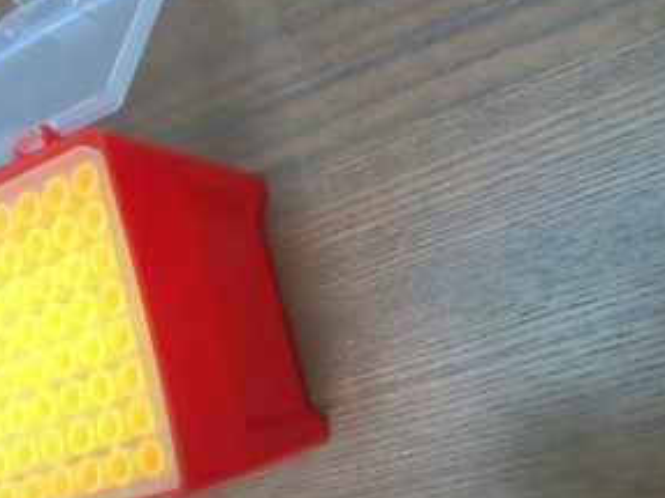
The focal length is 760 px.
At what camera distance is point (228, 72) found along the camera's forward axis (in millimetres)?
244

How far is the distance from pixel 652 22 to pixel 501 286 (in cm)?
7.5

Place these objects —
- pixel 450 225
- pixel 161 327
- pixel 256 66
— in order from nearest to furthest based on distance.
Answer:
pixel 161 327, pixel 450 225, pixel 256 66

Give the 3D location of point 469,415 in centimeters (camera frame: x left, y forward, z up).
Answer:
(-3.6, 19.7, -4.4)

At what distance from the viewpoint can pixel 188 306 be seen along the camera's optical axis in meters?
0.19

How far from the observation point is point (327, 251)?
222mm

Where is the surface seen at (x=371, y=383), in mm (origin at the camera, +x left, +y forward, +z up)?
(-11, 212, -38)

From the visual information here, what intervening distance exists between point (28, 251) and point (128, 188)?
3.0cm

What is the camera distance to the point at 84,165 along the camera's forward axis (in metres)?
0.19

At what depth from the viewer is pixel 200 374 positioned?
0.18m

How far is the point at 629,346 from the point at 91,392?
12.7 cm

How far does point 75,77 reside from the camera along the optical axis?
0.861 feet

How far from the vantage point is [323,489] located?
0.713 feet

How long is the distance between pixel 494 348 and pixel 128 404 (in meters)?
0.09

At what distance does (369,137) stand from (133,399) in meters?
0.10

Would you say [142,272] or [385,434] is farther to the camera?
[385,434]

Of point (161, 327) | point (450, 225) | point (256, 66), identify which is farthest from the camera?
point (256, 66)

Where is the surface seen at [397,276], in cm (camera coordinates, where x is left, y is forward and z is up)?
(-1.8, 21.0, -0.8)

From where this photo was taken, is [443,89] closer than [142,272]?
No

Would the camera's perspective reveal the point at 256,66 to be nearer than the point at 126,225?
No

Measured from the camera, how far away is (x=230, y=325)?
198 millimetres

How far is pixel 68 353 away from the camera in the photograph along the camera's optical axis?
18.6 cm

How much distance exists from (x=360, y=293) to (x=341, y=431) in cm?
4.0
